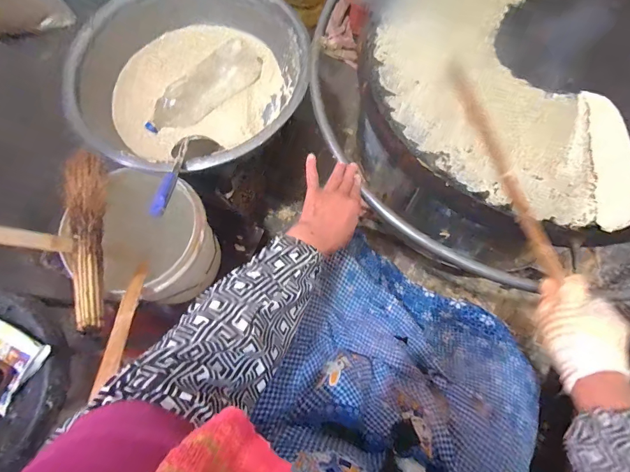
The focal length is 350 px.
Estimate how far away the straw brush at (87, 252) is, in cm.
64.1
